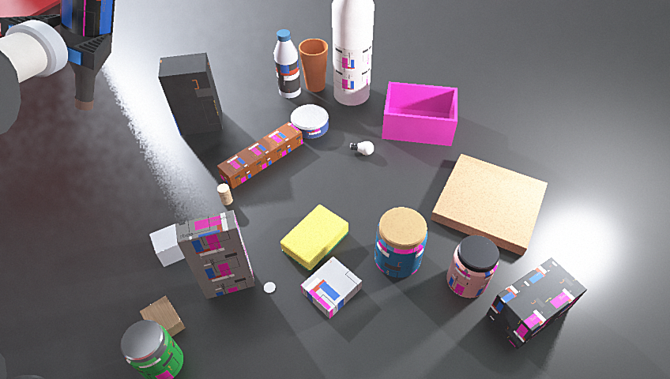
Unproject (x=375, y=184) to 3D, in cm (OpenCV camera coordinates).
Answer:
(8.4, -1.1, 94.0)

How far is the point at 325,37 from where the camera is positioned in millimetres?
1287

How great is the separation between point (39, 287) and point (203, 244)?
369 mm

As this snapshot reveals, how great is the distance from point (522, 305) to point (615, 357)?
0.178m

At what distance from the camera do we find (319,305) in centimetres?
75.6

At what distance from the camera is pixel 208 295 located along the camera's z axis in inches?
30.53

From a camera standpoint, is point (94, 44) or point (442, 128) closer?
point (94, 44)

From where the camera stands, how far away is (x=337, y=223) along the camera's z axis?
839 millimetres

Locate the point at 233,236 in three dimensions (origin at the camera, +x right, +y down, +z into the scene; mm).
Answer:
(-150, 69, 671)

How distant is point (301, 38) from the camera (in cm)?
128.6

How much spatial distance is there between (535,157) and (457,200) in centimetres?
24.1

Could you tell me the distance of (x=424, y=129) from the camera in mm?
984

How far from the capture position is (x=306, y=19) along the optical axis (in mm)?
1349

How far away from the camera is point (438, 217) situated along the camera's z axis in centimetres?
86.4

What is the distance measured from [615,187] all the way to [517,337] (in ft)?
1.418

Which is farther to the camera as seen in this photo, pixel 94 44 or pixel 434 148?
pixel 434 148
